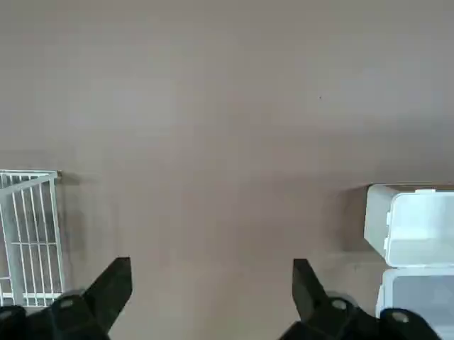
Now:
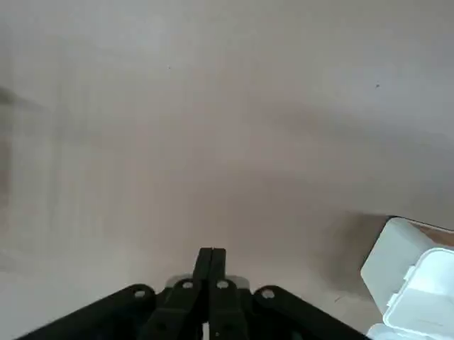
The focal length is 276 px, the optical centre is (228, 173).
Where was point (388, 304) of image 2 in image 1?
[384, 247]
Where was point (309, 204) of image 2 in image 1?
[305, 192]
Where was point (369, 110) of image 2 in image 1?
[323, 114]
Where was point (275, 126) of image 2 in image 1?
[262, 143]
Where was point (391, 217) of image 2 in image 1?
[369, 186]
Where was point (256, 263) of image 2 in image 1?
[280, 251]
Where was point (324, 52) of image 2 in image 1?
[278, 85]
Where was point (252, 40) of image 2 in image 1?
[229, 92]
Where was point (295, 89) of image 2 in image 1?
[267, 114]
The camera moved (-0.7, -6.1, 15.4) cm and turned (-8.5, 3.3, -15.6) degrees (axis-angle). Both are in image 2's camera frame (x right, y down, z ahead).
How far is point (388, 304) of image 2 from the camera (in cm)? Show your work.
In image 1: (384, 247)
Lens distortion: small
Without the rotation = (384, 247) rotated by (8.5, -3.3, 15.6) degrees = (340, 238)
Parallax in y = 238 − 304 = -66 px
Pixels from centre = 238 − 173 = 65 px
Depth = (focal length × move down − pixels from centre × move ahead) / parallax = (276 × (-6.1) − 65 × 15.4) / (-66) = (-1683.6 − 1001) / (-66) = -2684.6 / (-66) = 40.7 cm
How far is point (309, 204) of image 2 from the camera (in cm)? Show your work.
In image 1: (305, 192)
Lens distortion: small
Without the rotation = (305, 192) rotated by (8.5, -3.3, 15.6) degrees = (286, 169)
Parallax in y = 169 − 204 = -35 px
Pixels from centre = 169 − 173 = -4 px
Depth = (focal length × move down − pixels from centre × move ahead) / parallax = (276 × (-6.1) − (-4) × 15.4) / (-35) = (-1683.6 − (-61.6)) / (-35) = -1622 / (-35) = 46.3 cm
